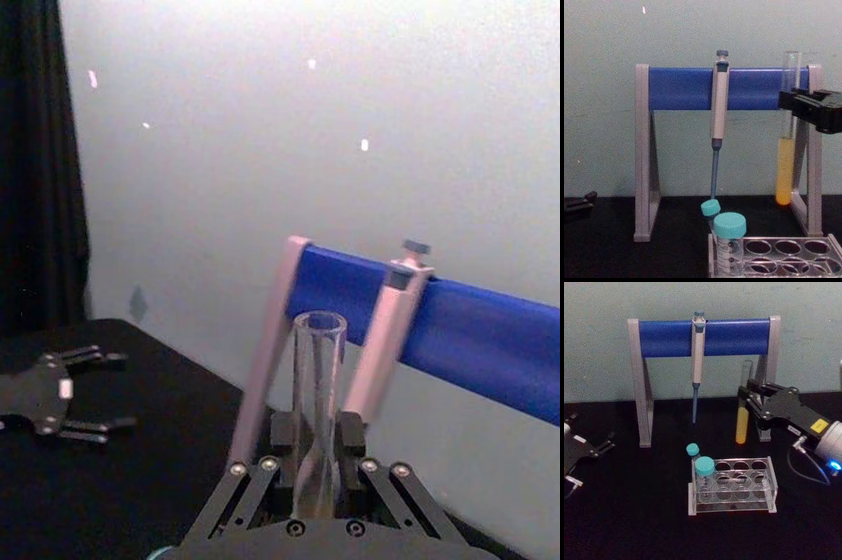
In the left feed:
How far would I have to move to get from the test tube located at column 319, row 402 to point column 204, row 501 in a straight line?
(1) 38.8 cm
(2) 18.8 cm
(1)

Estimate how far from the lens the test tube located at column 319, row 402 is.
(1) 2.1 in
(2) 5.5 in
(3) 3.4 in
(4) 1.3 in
(2)

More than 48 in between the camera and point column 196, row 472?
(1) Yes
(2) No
(2)

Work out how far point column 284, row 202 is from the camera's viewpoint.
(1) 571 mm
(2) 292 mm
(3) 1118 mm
(1)

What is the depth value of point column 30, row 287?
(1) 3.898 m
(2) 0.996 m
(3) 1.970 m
(2)

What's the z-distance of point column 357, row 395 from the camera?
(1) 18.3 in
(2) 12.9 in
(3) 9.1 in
(2)

